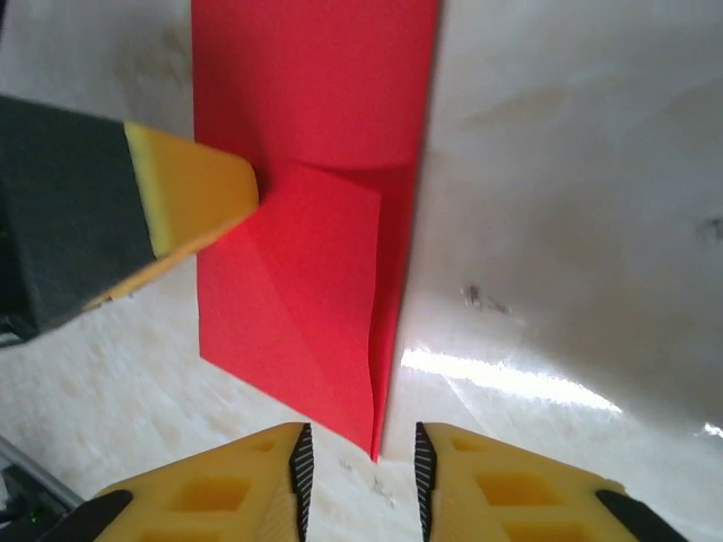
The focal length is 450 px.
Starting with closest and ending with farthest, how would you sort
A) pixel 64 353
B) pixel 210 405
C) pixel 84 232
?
pixel 84 232
pixel 210 405
pixel 64 353

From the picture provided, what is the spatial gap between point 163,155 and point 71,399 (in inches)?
10.37

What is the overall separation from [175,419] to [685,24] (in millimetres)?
242

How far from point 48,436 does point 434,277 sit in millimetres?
375

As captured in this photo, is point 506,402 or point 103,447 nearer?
point 506,402

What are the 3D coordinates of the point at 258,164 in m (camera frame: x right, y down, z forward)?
(-0.035, -0.037, 0.149)

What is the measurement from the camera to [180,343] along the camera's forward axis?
205 millimetres

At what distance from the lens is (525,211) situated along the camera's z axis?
0.10 m

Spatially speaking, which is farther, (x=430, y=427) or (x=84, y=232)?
(x=84, y=232)

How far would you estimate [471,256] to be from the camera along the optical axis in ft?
0.38

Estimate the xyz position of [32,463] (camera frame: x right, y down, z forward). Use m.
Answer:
(-0.291, 0.166, 0.388)

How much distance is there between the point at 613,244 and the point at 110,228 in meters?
0.12

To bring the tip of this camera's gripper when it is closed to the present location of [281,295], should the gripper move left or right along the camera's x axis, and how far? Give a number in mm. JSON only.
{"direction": "left", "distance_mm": 29}

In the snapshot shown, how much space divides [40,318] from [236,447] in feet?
0.23

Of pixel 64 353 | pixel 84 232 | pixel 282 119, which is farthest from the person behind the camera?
pixel 64 353

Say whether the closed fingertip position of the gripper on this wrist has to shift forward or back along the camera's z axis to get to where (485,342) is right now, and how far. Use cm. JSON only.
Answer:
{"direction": "forward", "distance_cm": 2.5}

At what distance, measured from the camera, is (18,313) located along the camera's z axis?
0.12 metres

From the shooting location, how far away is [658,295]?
9.3 cm

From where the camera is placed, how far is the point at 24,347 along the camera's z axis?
1.087 feet

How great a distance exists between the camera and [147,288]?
0.690 feet

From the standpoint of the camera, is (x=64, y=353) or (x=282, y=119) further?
(x=64, y=353)

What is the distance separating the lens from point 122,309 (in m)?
0.23

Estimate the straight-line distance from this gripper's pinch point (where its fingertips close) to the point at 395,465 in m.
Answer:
0.06

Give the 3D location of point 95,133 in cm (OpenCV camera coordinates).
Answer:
(-6.6, -3.5, 10.9)

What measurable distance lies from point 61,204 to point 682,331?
14.5cm

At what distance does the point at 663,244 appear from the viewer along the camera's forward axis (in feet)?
0.30

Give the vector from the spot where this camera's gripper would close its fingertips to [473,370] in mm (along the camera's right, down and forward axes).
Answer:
(30, -9, 29)
